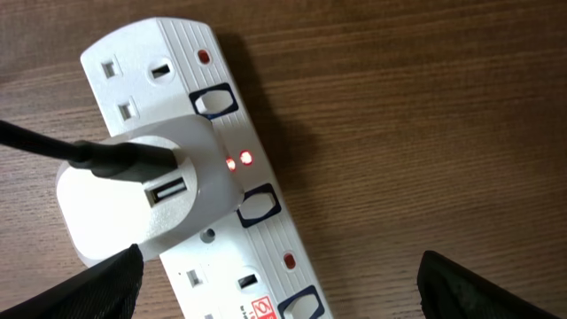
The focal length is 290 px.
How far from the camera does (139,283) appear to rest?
9.5 cm

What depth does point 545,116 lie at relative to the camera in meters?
0.158

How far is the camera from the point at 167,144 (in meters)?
0.103

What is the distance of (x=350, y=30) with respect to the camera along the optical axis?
0.530 feet

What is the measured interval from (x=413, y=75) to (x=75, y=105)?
194 mm

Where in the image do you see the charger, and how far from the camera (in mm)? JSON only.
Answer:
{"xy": [134, 190], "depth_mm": 103}

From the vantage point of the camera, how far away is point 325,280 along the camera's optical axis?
15.8 centimetres

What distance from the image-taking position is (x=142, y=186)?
10.3 cm

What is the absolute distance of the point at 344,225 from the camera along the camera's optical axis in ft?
0.522

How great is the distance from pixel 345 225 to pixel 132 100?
12.7 cm

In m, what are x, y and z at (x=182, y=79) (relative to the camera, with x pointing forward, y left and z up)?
(0.138, 0.048, 0.038)

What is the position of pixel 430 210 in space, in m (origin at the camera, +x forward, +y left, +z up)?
(0.158, -0.083, -0.029)

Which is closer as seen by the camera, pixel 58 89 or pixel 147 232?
pixel 147 232

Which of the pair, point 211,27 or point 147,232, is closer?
point 147,232

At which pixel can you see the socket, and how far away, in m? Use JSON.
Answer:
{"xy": [267, 231], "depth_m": 0.138}

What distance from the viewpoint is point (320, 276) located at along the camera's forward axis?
0.159 m

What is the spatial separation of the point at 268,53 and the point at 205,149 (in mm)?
82

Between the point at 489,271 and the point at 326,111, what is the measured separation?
126 millimetres
